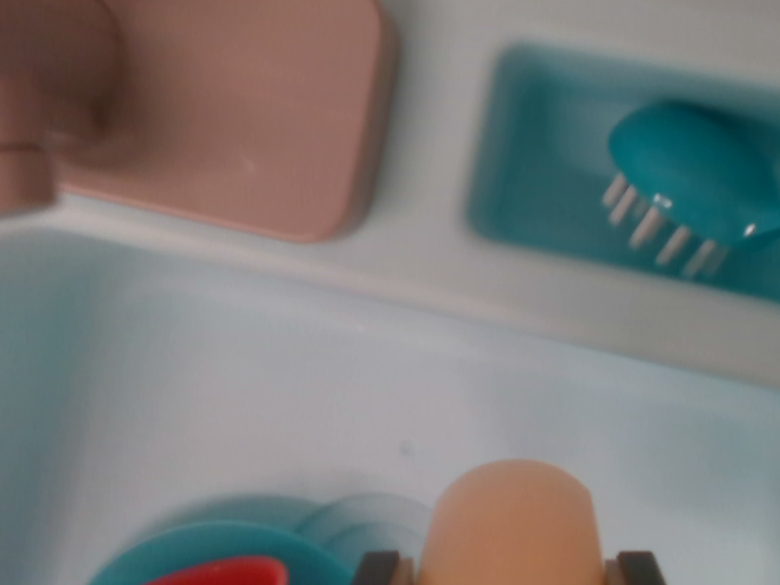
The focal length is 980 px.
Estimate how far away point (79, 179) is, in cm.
18.4
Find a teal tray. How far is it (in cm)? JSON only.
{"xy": [539, 171], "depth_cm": 23.0}
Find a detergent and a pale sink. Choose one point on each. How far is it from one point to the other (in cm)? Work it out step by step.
Detergent: at (513, 548), depth: about 13.6 cm
Pale sink: at (666, 452), depth: about 25.4 cm
Difference across the image: about 4.1 cm
Depth difference = 25.4 - 13.6 = 11.8 cm
Straight-line distance = sqrt(difference across the image^2 + depth difference^2) = sqrt(4.1^2 + 11.8^2) = 12.5 cm
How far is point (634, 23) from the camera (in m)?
0.192
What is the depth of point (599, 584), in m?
0.136
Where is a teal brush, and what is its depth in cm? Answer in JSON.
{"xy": [698, 187], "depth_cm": 19.9}
